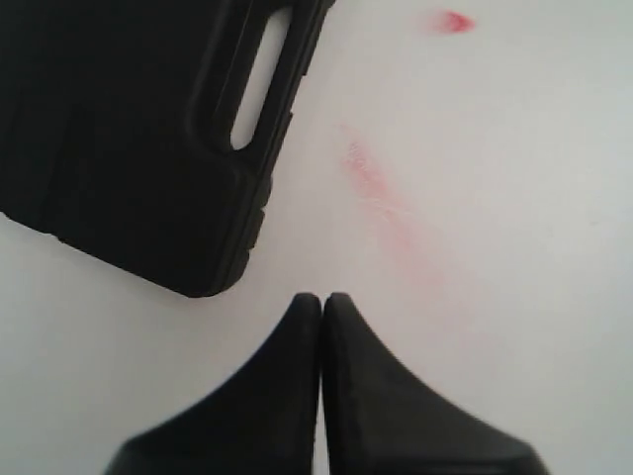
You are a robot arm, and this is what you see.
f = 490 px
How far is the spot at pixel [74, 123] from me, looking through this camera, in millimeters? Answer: 282 millimeters, roughly.
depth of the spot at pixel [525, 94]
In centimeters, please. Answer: Roughly 28.7 centimeters.
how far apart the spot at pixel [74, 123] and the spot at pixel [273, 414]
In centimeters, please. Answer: Best guess: 26.7 centimeters.
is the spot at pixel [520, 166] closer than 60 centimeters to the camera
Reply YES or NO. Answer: YES
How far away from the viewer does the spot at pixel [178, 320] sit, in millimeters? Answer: The spot at pixel [178, 320] sits about 337 millimeters away.
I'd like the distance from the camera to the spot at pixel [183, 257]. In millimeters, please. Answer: 275 millimeters or so.
